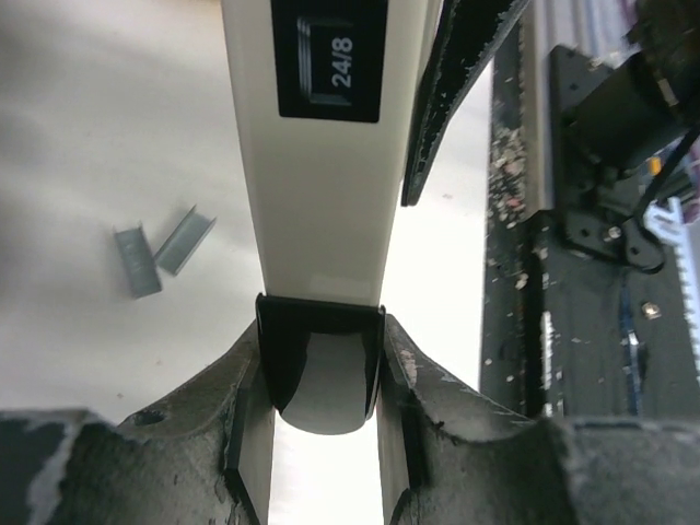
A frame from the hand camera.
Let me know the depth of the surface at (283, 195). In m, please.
0.082 metres

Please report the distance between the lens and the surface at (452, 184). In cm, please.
31.2 centimetres

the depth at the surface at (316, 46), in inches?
2.5 inches

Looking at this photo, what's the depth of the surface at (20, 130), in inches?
9.2 inches

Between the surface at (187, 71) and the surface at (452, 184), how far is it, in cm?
18.0 centimetres

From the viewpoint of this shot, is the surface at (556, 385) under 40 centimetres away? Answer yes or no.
Yes

